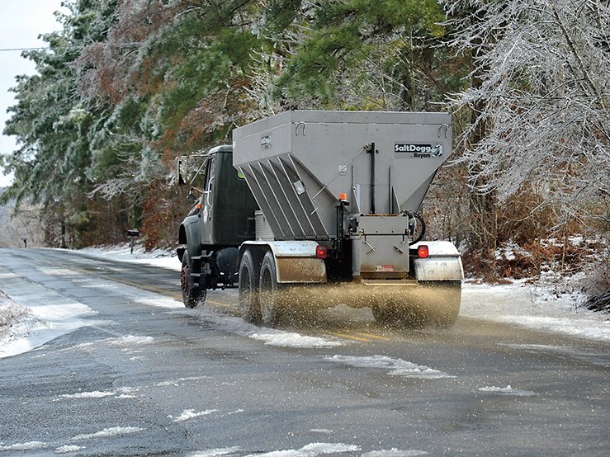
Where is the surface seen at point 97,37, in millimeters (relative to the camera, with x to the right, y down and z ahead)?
(-8663, -7991, 41335)

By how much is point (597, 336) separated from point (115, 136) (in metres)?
34.8

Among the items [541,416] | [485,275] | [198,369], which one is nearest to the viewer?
[541,416]

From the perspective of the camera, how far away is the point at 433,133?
1400 centimetres

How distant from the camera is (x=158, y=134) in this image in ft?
116

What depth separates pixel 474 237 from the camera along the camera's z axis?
23.4 meters

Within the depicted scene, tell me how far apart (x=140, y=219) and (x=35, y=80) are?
9.84m

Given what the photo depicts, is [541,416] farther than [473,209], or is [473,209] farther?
[473,209]

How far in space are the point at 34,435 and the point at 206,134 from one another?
2799 cm

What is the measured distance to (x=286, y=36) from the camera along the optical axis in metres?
28.7

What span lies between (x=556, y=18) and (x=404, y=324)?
16.0ft

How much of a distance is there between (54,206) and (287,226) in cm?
5515

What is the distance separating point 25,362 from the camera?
1173 cm

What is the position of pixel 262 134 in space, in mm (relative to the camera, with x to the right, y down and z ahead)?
(-617, -1386, 14468)

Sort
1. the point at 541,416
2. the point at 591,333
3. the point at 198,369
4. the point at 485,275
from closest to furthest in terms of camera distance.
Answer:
1. the point at 541,416
2. the point at 198,369
3. the point at 591,333
4. the point at 485,275

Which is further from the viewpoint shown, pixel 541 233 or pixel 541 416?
pixel 541 233

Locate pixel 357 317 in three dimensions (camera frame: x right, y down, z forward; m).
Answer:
(0.84, 1.43, 15.93)

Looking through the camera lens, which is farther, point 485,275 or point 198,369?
point 485,275

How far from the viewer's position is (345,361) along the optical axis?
409 inches

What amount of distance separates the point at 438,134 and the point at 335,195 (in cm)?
173

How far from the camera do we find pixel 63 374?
10.4 m

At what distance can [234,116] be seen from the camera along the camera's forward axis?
3331 cm

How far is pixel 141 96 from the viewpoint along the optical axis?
1454 inches
